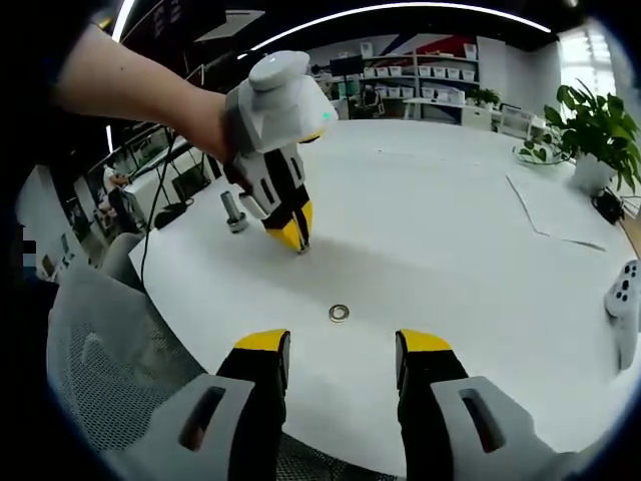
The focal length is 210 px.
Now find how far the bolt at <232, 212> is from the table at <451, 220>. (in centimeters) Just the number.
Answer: 34
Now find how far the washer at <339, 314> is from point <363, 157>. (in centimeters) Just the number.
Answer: 43
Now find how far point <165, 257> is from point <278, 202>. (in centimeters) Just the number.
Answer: 31
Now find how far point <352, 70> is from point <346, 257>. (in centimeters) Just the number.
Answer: 392
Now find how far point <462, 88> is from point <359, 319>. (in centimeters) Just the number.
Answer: 503
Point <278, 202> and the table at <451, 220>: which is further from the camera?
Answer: table at <451, 220>
